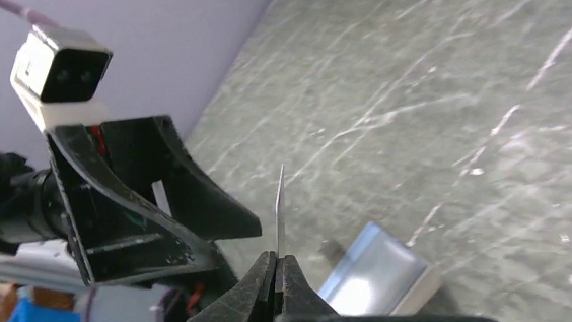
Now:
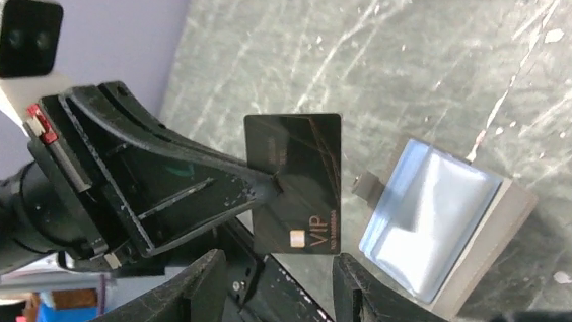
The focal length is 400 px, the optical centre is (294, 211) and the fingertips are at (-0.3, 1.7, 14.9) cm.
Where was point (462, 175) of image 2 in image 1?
[399, 255]
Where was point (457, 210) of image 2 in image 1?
[391, 281]
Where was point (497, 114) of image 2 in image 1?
[433, 216]
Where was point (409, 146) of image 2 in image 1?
[368, 226]
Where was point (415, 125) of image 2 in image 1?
[376, 211]
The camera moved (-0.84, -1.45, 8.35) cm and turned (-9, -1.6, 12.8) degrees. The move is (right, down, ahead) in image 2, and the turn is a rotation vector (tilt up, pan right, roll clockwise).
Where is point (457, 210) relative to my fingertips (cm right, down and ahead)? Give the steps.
In image 1: (391, 281)
Lens distortion: small
With the camera's turn undone = (391, 281) rotated by (9, 1.6, -12.8) degrees = (408, 194)
Parallax in x = 408 - 457 = -49 px
Pixels from centre = 408 - 294 = 114 px
Depth = (focal length × move right - pixels from centre × move ahead) / parallax = (400 × (-0.84) - 114 × 8.35) / (-49) = (-336 - 951.9) / (-49) = -1287.9 / (-49) = 26.3 cm
Right of the camera = (x - centre x) × depth / focal length = (457 - 294) × 26.3 / 400 = 10.7 cm
Down from the camera = (y - centre y) × depth / focal length = (210 - 211) × 26.3 / 400 = -0.1 cm
Offset = (right, down, depth) - fingertips = (10.7, -0.1, 26.3) - (-0.3, 1.7, 14.9) = (11.0, -1.8, 11.4) cm
Is that point where the fingertips would close? no
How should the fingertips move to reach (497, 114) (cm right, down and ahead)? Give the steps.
In image 1: (433, 216)
Lens distortion: small
With the camera's turn undone = (433, 216) rotated by (9, 1.6, -12.8) degrees = (438, 120)
Parallax in x = 438 - 497 = -59 px
Pixels from centre = 438 - 294 = 144 px
Depth = (focal length × move right - pixels from centre × move ahead) / parallax = (400 × (-0.84) - 144 × 8.35) / (-59) = (-336 - 1202.4) / (-59) = -1538.4 / (-59) = 26.1 cm
Right of the camera ≈ 13.4 cm
Down from the camera ≈ -6.4 cm
Offset = (right, down, depth) - fingertips = (13.4, -6.4, 26.1) - (-0.3, 1.7, 14.9) = (13.7, -8.1, 11.2) cm
Is that point where the fingertips would close? no
